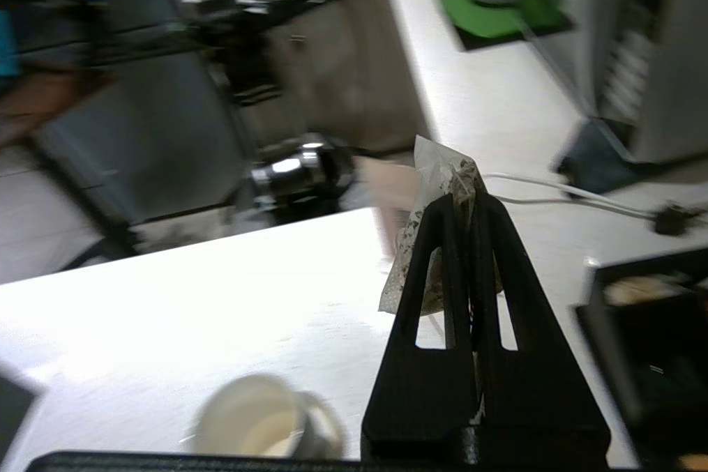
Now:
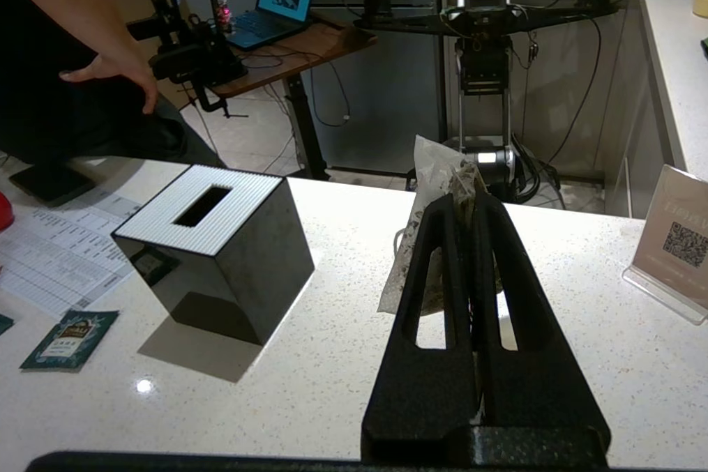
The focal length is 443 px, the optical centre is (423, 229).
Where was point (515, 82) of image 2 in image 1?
[298, 77]
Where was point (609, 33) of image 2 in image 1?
[367, 6]
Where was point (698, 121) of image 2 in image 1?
[441, 81]
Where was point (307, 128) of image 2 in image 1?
[81, 193]
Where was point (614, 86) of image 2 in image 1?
[393, 56]
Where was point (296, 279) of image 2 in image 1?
[12, 418]
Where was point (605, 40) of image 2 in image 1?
[365, 14]
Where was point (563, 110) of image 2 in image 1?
[356, 91]
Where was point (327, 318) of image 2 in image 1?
[70, 447]
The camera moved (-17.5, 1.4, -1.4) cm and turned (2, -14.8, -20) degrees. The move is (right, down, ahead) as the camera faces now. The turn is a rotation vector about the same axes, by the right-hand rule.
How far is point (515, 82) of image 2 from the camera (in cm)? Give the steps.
Match in image 1: (298, 77)
Lens distortion: small
With the camera's turn undone = (298, 77) rotated by (-2, 14.8, 20) degrees = (468, 84)
Disparity in x = 468 - 515 = -47 px
Pixels from centre = 468 - 423 = 45 px
Depth = (focal length × move right - pixels from centre × move ahead) / disparity = (443 × (-17.5) - 45 × (-1.4)) / (-47) = (-7752.5 - (-63)) / (-47) = -7689.5 / (-47) = 163.6 cm
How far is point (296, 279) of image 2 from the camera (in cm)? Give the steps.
Match in image 1: (12, 418)
Lens distortion: small
With the camera's turn undone = (12, 418) rotated by (-2, 14.8, 20) degrees = (150, 291)
Disparity in x = 150 - 296 = -146 px
Pixels from centre = 150 - 423 = -273 px
Depth = (focal length × move right - pixels from centre × move ahead) / disparity = (443 × (-17.5) - (-273) × (-1.4)) / (-146) = (-7752.5 - 382.2) / (-146) = -8134.7 / (-146) = 55.7 cm
